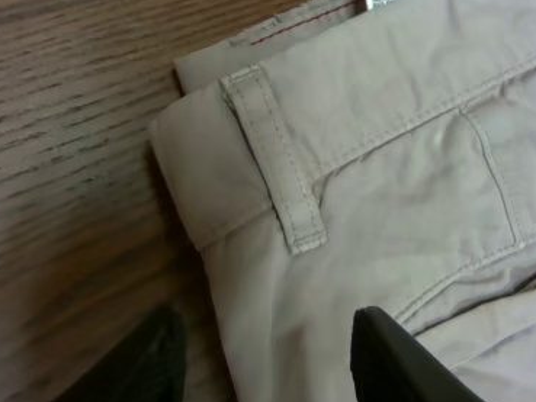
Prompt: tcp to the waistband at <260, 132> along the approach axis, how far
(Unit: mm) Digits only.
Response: 60

